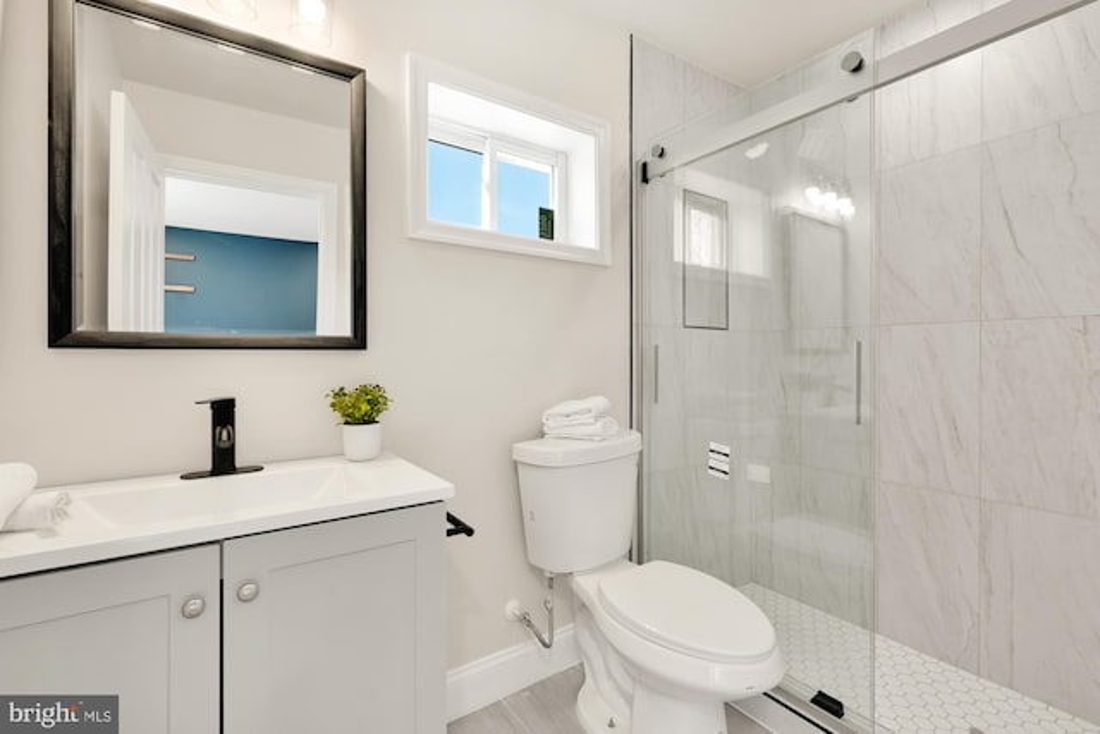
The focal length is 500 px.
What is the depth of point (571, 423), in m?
1.674
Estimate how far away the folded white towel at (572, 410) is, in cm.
168.3
